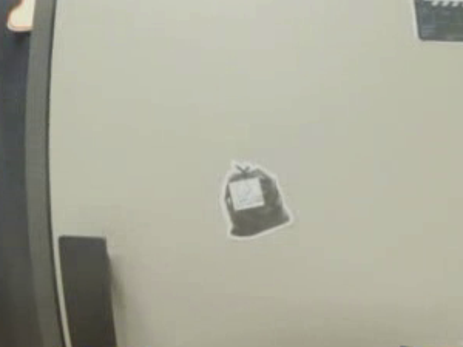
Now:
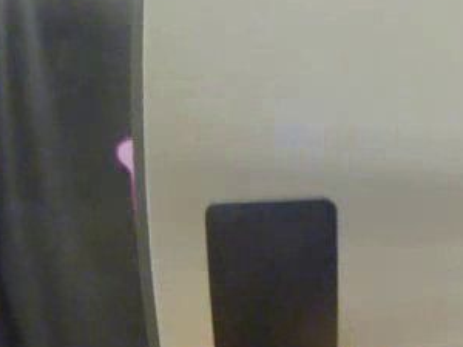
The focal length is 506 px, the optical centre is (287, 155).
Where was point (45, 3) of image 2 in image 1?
out of view
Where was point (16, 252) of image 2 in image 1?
out of view
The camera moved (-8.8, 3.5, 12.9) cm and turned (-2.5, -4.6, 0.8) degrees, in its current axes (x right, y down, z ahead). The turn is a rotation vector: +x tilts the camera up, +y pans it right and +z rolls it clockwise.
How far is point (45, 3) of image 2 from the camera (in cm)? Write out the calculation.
Match in image 1: out of view, so can't triangulate
Estimated depth ≈ 79.5 cm
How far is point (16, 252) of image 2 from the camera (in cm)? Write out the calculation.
Match in image 1: out of view, so can't triangulate
Estimated depth ≈ 70.3 cm
